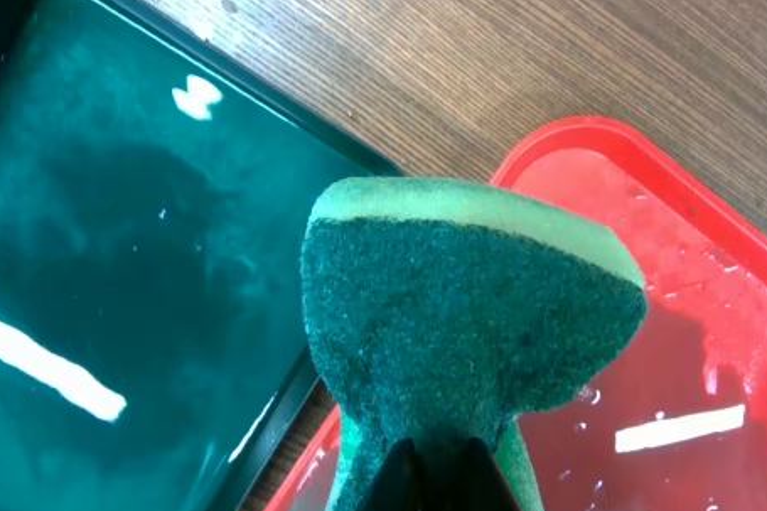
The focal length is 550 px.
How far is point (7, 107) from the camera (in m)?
0.228
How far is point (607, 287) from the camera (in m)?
0.099
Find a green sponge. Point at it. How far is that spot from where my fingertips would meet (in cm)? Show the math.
Where the fingertips would meet: pixel (437, 468), depth ≈ 9.5 cm
Green sponge: pixel (472, 290), depth ≈ 9.3 cm
Forward = object depth − fingertip depth = 9.3 − 9.5 = -0.2 cm
Right of the fingertips ≈ 0.6 cm
Down from the fingertips ≈ -3.1 cm
Total distance = √(forward² + right² + down²) = √((-0.2)² + 0.6² + (-3.1)²) = 3.2 cm
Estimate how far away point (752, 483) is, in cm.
32.5
